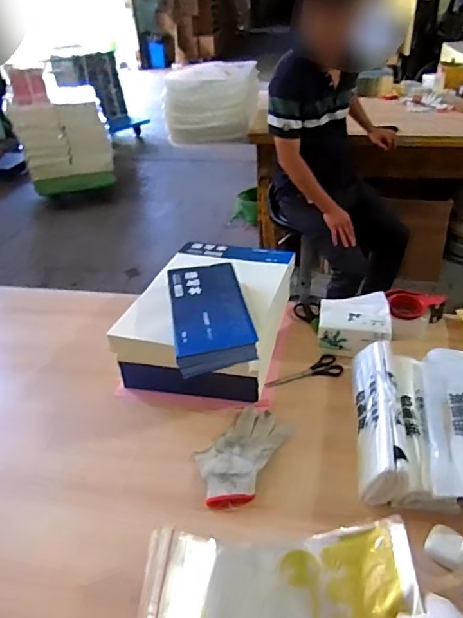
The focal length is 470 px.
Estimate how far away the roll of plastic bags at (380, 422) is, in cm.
78.6
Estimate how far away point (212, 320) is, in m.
0.822
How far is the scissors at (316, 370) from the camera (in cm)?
92.6
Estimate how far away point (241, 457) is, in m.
0.738
